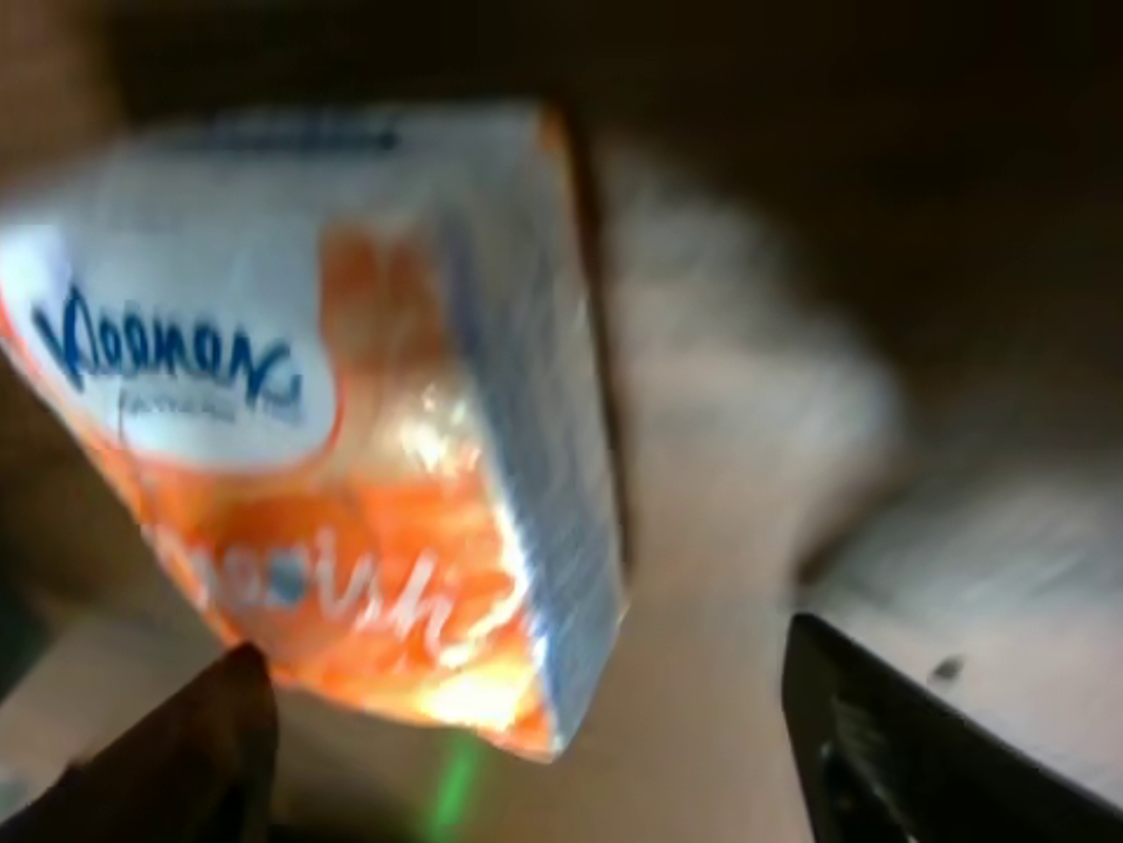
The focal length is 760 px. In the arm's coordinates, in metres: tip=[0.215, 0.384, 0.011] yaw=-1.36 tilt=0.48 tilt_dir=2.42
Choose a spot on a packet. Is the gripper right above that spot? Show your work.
Packet: pixel (277, 296)
Going straight down, the gripper lands at: (506, 697)
Offset right in the image ≈ -0.016 m
Offset up in the image ≈ 0.058 m
Image right, in the arm's axes = (cos(yaw), sin(yaw)) = (cos(-1.36), sin(-1.36)) = (0.209, -0.978)
Image up, in the arm's axes = (-sin(yaw), cos(yaw)) = (0.978, 0.209)
Move = offset right × image right + offset up × image up = -0.016 × (0.209, -0.978) + 0.058 × (0.978, 0.209) = (0.053, 0.028) m
Target = tip + move = (0.215, 0.384) + (0.053, 0.028) = (0.268, 0.412) m
Length of the move = √(0.053² + 0.028²) = 0.060 m
Lined up (within 0.02 m)? 0.060 ≥ 0.02, so no
